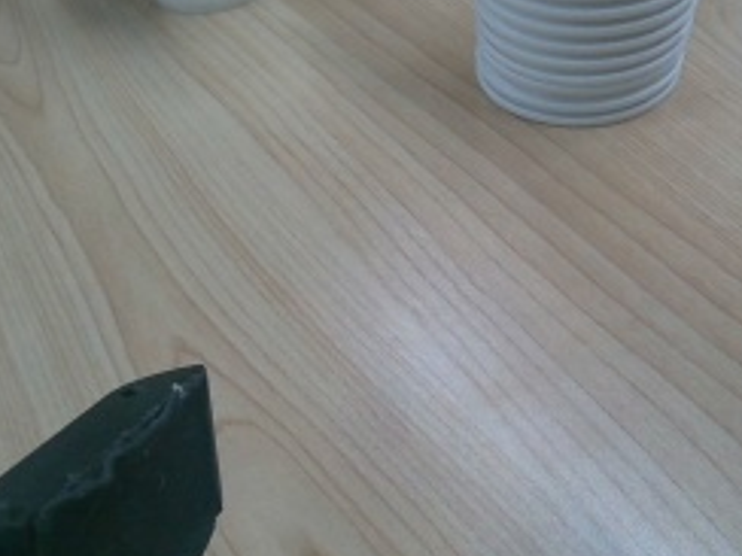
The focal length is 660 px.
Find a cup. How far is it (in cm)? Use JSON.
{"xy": [582, 47], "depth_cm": 19.6}
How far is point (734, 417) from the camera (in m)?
0.157
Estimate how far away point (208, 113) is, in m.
0.240
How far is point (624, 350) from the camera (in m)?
0.170
